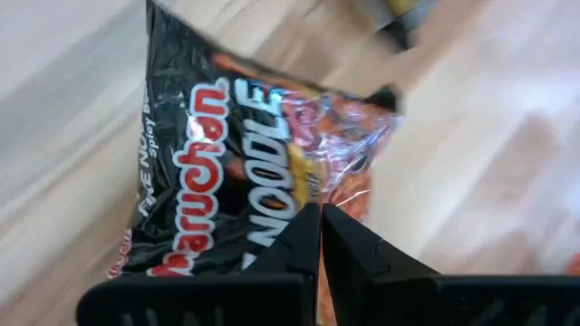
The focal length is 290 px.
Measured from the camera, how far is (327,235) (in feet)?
0.29

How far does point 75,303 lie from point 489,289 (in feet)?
0.52

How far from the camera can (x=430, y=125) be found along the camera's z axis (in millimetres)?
191

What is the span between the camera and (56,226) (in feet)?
0.41

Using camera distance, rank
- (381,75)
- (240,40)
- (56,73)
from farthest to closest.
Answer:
(381,75)
(240,40)
(56,73)

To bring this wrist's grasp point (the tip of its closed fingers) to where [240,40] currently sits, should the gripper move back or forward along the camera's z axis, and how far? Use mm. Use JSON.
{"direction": "forward", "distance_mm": 35}

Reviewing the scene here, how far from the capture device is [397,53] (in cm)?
17.7

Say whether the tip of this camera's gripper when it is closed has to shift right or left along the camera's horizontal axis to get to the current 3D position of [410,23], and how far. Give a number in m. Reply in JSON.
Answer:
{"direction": "right", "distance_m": 0.055}

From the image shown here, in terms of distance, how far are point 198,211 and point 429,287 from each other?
3.92 inches

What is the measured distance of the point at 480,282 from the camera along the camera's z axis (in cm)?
3.5

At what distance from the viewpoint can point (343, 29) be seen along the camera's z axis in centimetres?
16.3

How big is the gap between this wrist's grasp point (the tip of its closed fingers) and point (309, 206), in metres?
0.01

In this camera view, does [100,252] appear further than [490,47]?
No

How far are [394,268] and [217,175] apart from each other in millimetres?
82

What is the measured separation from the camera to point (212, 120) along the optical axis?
0.399 feet

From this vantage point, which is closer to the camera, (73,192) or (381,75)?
(73,192)

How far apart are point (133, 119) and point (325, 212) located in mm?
96

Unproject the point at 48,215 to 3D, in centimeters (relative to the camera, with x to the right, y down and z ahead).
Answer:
(-10.3, 2.1, 12.2)

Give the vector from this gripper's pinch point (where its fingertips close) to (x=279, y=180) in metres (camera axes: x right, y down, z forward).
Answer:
(-0.016, -0.013, 0.015)

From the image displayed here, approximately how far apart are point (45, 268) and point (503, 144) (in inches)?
11.23

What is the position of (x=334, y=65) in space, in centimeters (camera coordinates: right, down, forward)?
(2.4, -5.6, 16.3)

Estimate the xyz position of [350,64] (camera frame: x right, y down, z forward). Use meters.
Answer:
(0.033, -0.058, 0.167)

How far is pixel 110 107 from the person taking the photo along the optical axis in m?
0.13

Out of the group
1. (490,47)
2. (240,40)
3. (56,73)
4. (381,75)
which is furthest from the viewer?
(490,47)

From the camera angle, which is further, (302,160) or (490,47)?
(490,47)

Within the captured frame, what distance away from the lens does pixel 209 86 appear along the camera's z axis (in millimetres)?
123

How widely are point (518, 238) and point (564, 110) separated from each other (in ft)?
0.37
